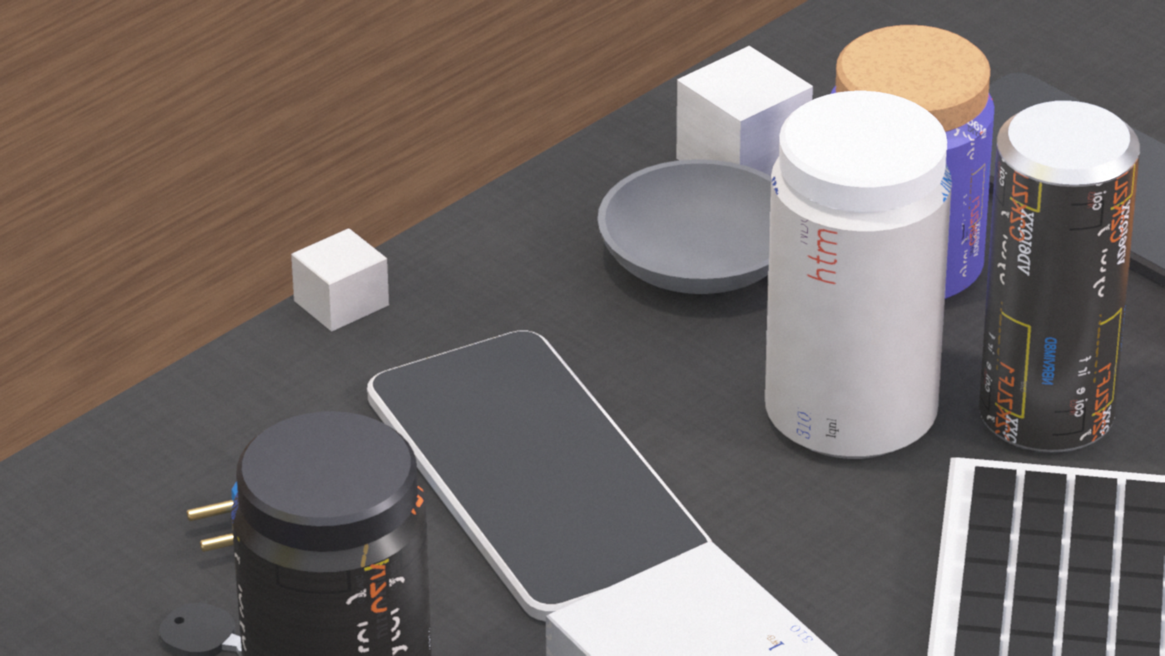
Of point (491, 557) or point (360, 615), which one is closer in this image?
point (360, 615)

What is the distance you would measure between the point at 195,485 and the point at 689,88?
291 mm

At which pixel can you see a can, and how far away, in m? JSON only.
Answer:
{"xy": [1058, 275], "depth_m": 1.521}

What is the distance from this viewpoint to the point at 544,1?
11.072ft

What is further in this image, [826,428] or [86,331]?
[86,331]

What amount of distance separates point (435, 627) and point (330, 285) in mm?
188

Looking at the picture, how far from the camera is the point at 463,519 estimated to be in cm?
153.7

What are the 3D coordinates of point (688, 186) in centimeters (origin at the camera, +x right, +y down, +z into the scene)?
(4.4, -5.9, 170.0)

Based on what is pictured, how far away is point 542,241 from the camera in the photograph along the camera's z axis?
1691 millimetres

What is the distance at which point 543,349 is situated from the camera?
1.619 metres

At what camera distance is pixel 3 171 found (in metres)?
3.182

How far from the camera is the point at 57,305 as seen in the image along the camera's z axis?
304.1 cm

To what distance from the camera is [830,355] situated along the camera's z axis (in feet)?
5.052

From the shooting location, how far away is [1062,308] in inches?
60.24

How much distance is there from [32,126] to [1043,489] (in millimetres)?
1817

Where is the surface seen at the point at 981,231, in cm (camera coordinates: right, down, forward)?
(16.1, -3.9, 164.7)

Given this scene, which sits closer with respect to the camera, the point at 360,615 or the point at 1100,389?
the point at 360,615

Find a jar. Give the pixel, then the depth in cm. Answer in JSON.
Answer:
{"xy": [330, 540], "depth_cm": 136.6}

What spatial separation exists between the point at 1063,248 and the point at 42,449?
40.2 cm
